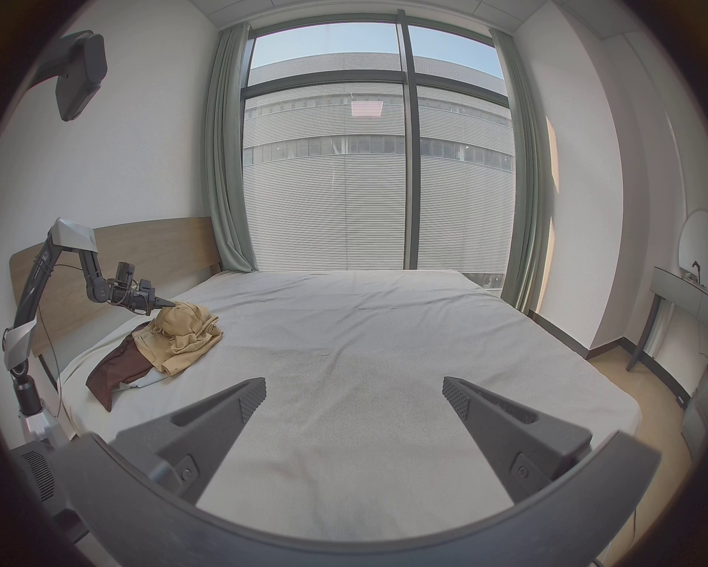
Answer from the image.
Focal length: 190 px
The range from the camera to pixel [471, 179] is 128.9 cm.
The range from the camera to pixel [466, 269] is 150.1 cm.
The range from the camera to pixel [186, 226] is 105.4 cm.
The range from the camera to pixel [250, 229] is 148.6 cm.
